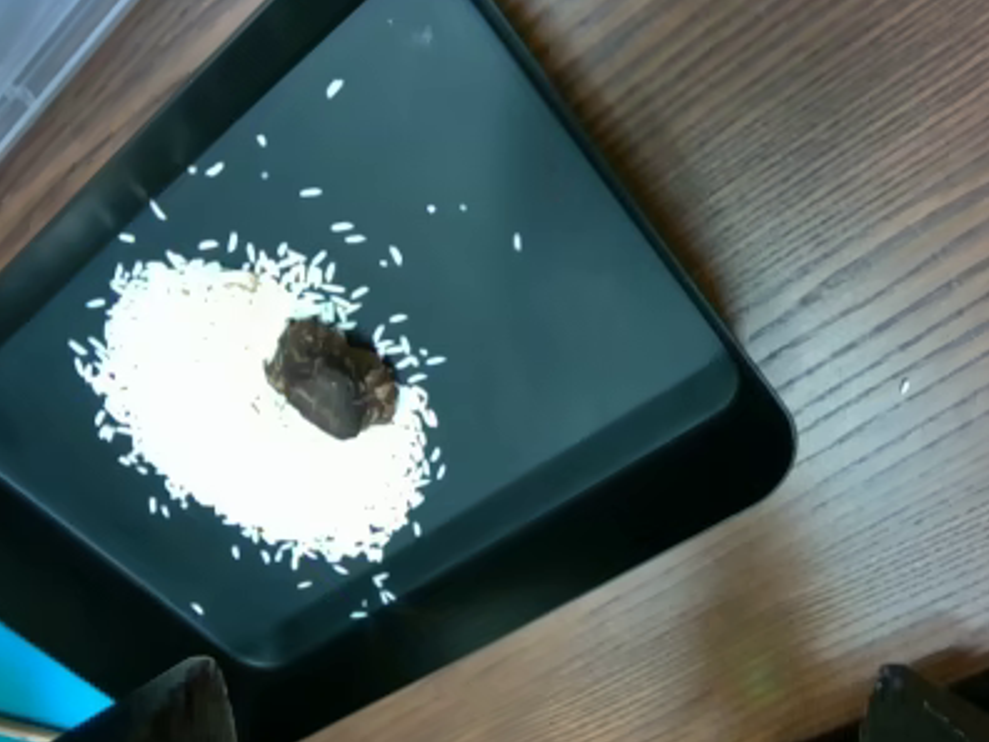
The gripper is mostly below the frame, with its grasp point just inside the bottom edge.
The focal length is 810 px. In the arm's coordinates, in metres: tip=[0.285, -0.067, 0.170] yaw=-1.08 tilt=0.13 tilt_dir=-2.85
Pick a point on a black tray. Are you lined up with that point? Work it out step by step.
Black tray: at (613, 435)
Spot straight below the gripper: (560, 217)
Gap right in the image ~ 0.019 m
Gap up in the image ~ -0.078 m
Image right, in the arm's axes = (cos(yaw), sin(yaw)) = (cos(-1.08), sin(-1.08)) = (0.471, -0.882)
Image up, in the arm's axes = (-sin(yaw), cos(yaw)) = (0.882, 0.471)
Move = gap right * image right + gap up * image up = 0.019 * (0.471, -0.882) + (-0.078) * (0.882, 0.471) = (-0.060, -0.053) m
Target = tip + move = (0.285, -0.067) + (-0.060, -0.053) = (0.225, -0.120) m
Length of the move = sqrt((-0.060)**2 + (-0.053)**2) = 0.080 m
Lined up (within 0.02 m)? 0.080 >= 0.02, so no
